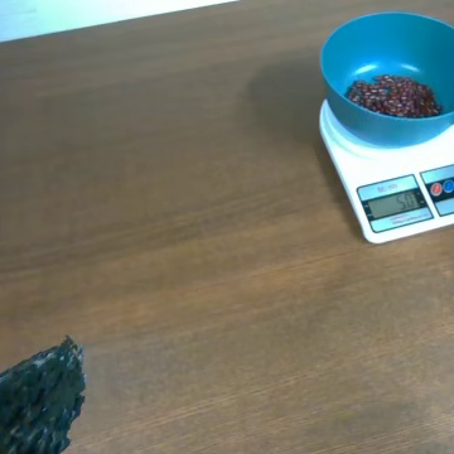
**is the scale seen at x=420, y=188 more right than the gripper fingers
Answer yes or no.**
yes

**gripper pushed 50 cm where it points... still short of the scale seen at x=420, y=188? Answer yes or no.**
no

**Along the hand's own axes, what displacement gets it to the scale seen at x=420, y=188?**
15.1 cm to the right / 8.3 cm down / 34.2 cm forward

